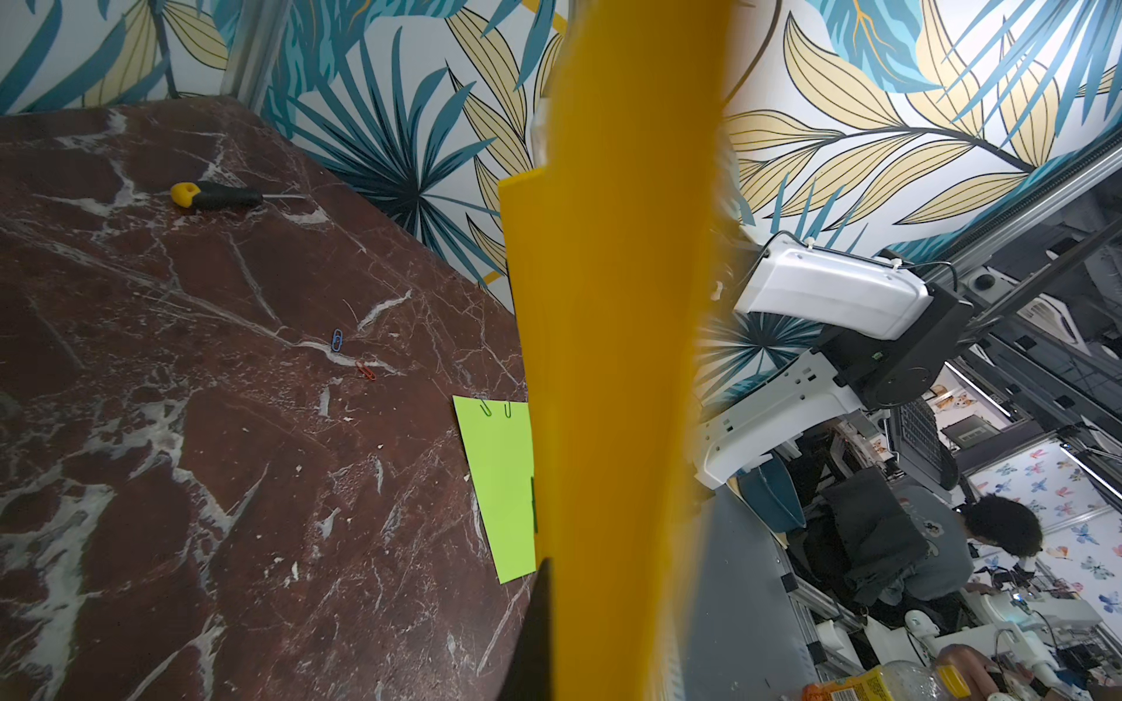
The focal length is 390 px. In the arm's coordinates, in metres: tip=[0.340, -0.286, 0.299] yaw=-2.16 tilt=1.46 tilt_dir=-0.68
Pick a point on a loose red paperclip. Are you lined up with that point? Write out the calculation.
Loose red paperclip: pixel (364, 371)
Going straight down, the gripper lands: below the image
Error right in the image ≈ -0.057 m
Error up in the image ≈ 0.298 m
Image right, in the arm's axes = (cos(yaw), sin(yaw)) = (cos(-2.16), sin(-2.16)) = (-0.556, -0.831)
Image up, in the arm's axes = (-sin(yaw), cos(yaw)) = (0.831, -0.556)
Move = error right * image right + error up * image up = -0.057 * (-0.556, -0.831) + 0.298 * (0.831, -0.556) = (0.279, -0.118) m
Target = tip + move = (0.340, -0.286) + (0.279, -0.118) = (0.619, -0.404) m
Length of the move = sqrt(0.279^2 + (-0.118)^2) = 0.303 m
Lined up (within 0.02 m)? 0.303 >= 0.02, so no
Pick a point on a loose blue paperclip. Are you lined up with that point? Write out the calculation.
Loose blue paperclip: pixel (337, 339)
Going straight down, the gripper lands: below the image
Error right in the image ≈ -0.098 m
Error up in the image ≈ 0.317 m
Image right, in the arm's axes = (cos(yaw), sin(yaw)) = (cos(-2.16), sin(-2.16)) = (-0.556, -0.831)
Image up, in the arm's axes = (-sin(yaw), cos(yaw)) = (0.831, -0.556)
Move = error right * image right + error up * image up = -0.098 * (-0.556, -0.831) + 0.317 * (0.831, -0.556) = (0.318, -0.095) m
Target = tip + move = (0.340, -0.286) + (0.318, -0.095) = (0.658, -0.381) m
Length of the move = sqrt(0.318^2 + (-0.095)^2) = 0.332 m
Lined up (within 0.02 m)? 0.332 >= 0.02, so no
